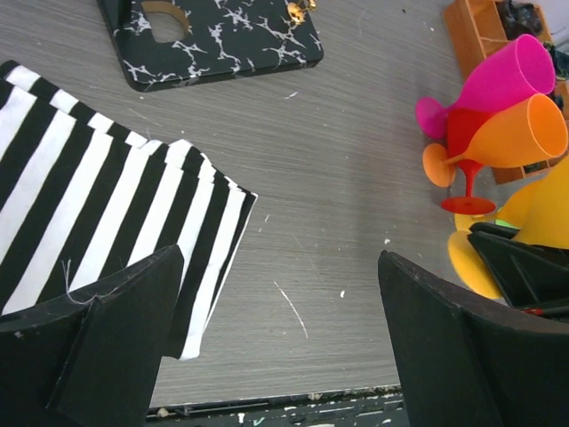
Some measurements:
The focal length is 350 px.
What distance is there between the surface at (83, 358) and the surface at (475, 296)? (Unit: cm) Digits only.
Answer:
9.9
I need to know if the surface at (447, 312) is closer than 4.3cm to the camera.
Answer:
no
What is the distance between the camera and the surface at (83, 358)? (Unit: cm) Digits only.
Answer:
7.6
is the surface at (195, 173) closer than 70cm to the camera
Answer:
yes
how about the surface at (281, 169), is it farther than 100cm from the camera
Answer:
no
